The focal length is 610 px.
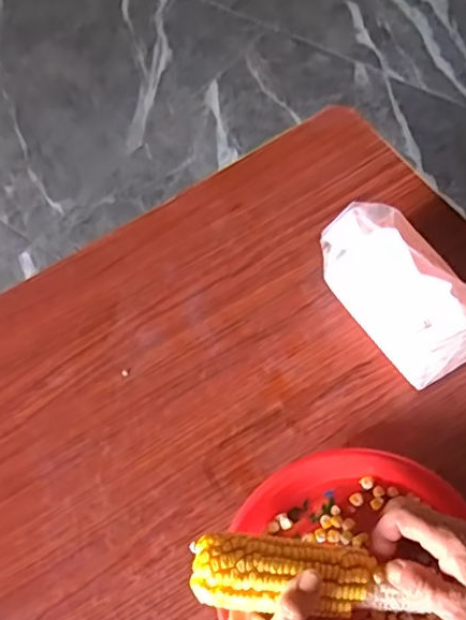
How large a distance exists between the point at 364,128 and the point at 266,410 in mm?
360

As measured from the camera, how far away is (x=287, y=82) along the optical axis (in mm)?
1645

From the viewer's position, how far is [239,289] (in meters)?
0.64

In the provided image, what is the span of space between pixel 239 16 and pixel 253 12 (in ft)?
0.13

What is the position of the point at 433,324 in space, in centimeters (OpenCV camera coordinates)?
(16.3, 1.2, 48.7)

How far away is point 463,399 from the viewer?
1.676 feet

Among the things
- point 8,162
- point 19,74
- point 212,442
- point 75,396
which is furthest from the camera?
point 19,74

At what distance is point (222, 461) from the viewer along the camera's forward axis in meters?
0.53

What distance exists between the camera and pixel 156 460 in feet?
1.81

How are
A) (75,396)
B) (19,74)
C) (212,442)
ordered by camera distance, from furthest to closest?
(19,74), (75,396), (212,442)

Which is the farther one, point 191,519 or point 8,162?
point 8,162

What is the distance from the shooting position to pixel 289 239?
662 mm

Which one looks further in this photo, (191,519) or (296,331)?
(296,331)

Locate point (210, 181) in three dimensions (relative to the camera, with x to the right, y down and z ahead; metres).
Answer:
(-0.021, -0.136, 0.721)

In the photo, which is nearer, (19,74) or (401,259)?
(401,259)

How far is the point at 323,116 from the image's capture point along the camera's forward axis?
745 millimetres

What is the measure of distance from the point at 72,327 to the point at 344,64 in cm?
124.6

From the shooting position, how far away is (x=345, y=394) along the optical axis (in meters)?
0.55

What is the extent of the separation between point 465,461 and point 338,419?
116 mm

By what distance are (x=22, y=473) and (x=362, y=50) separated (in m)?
1.45

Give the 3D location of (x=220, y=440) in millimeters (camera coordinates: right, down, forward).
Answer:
(-11, 120, 549)

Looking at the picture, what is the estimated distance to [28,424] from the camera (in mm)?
597

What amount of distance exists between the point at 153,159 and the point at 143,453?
3.550 ft
